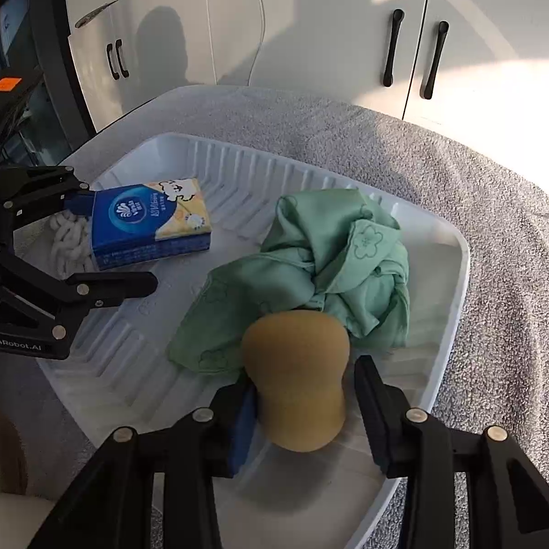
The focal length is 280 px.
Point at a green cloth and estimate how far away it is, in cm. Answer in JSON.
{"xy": [331, 254], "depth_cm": 11.1}
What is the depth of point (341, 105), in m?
0.300
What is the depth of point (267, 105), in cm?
29.7
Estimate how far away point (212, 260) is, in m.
0.165
